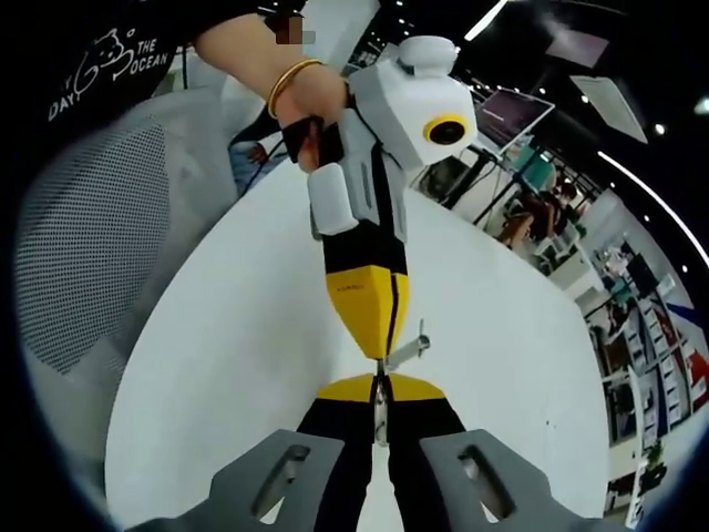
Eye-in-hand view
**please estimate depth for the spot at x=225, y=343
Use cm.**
17.3 cm.

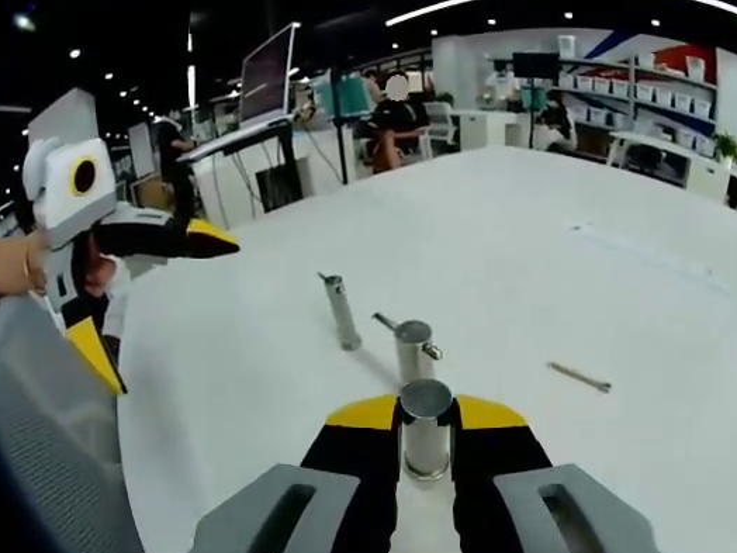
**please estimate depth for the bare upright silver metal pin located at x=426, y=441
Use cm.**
11.1 cm.

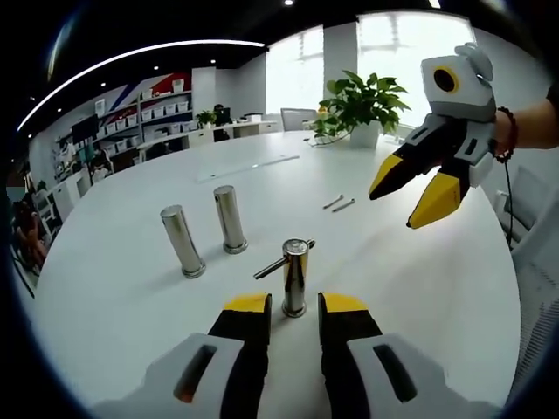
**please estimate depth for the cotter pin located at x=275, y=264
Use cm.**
9.1 cm.

